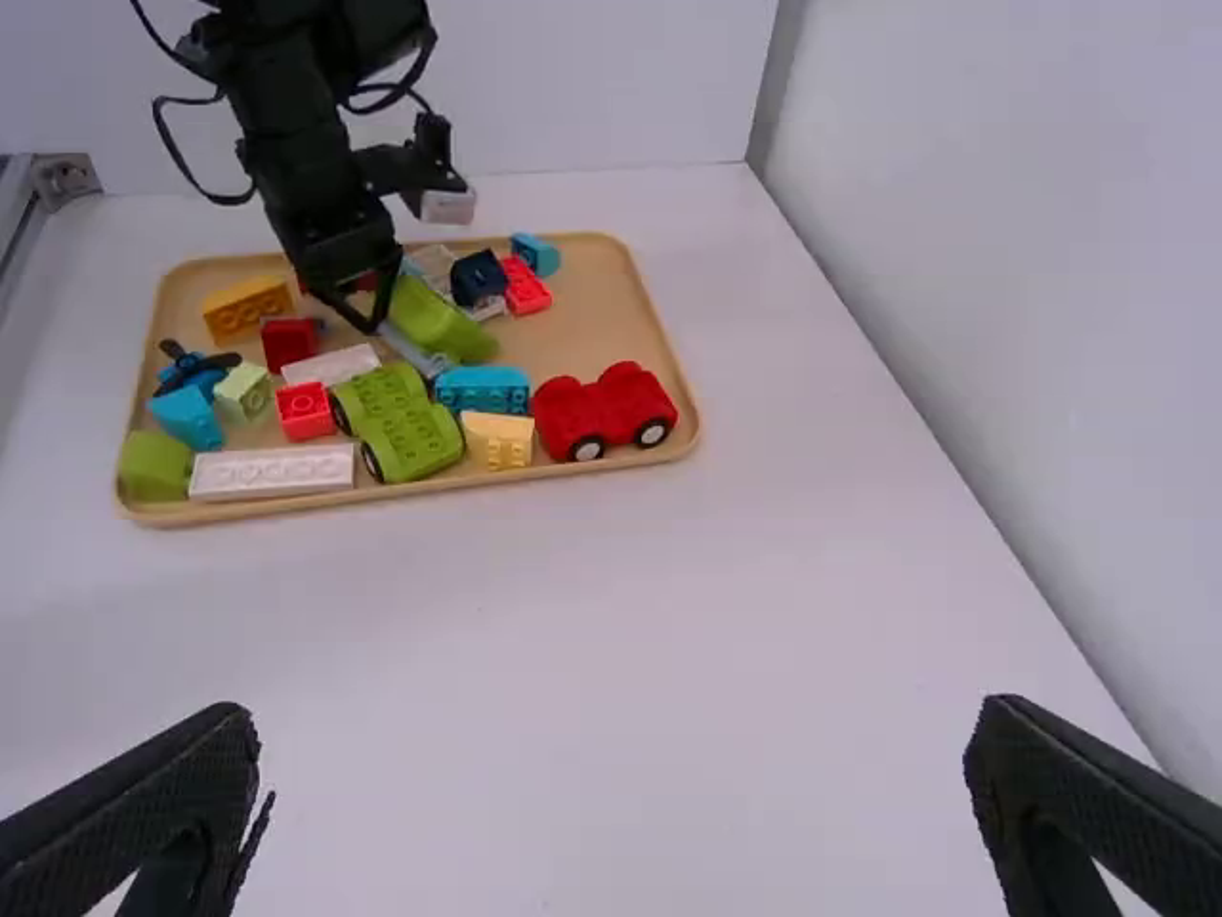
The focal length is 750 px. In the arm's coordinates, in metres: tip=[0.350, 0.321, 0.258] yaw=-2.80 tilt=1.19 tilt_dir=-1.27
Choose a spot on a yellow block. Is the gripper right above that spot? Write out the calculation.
Yellow block: pixel (499, 440)
Where the gripper would land: below the image
Gap right in the image ≈ -0.050 m
Gap up in the image ≈ 0.296 m
Image right, in the arm's axes = (cos(yaw), sin(yaw)) = (cos(-2.80), sin(-2.80)) = (-0.942, -0.335)
Image up, in the arm's axes = (-sin(yaw), cos(yaw)) = (0.335, -0.942)
Move = gap right × image right + gap up × image up = -0.050 × (-0.942, -0.335) + 0.296 × (0.335, -0.942) = (0.146, -0.262) m
New position = tip + move = (0.350, 0.321) + (0.146, -0.262) = (0.496, 0.059) m
Distance to move = √(0.146² + (-0.262)²) = 0.300 m
Lined up (within 0.02 m)? 0.300 ≥ 0.02, so no
